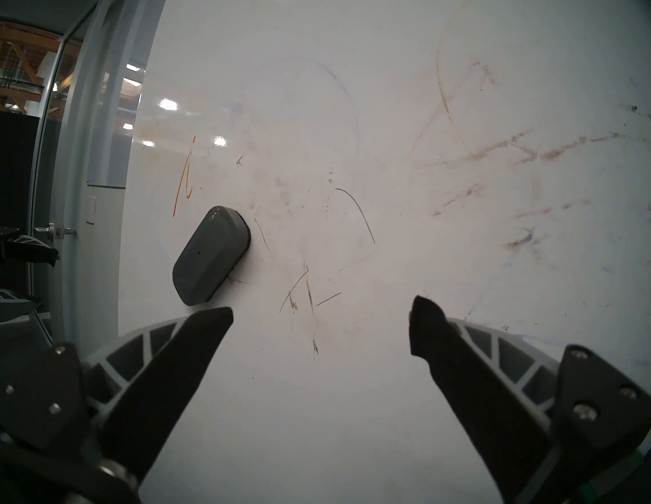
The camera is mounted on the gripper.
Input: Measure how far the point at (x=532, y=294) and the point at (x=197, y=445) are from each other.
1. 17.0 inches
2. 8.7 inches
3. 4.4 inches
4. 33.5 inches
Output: 1
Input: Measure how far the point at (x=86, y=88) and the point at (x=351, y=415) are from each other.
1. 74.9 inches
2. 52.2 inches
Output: 1
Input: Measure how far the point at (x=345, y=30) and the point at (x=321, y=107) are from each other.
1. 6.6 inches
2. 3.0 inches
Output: 2
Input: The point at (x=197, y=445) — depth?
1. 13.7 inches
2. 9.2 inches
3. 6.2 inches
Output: 1
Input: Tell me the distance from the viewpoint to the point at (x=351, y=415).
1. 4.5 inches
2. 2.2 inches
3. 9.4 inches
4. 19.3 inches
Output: 3
